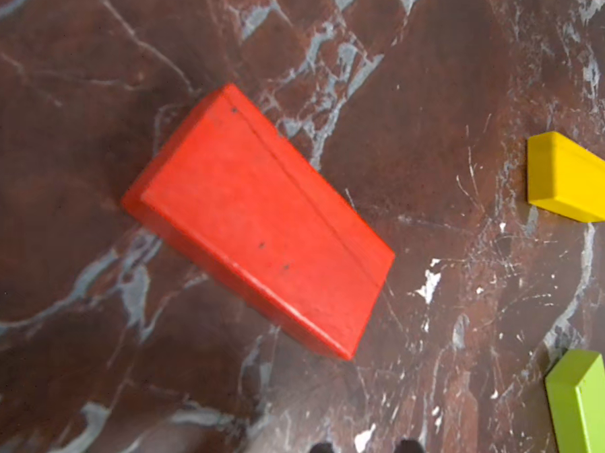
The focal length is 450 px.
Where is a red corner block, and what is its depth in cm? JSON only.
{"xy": [233, 198], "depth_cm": 9.2}
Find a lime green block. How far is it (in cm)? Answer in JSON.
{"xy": [575, 383], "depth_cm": 19.2}
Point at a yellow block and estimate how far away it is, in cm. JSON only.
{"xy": [566, 172], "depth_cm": 20.2}
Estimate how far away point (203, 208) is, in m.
0.088
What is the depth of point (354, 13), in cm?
14.0
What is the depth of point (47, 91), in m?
0.084
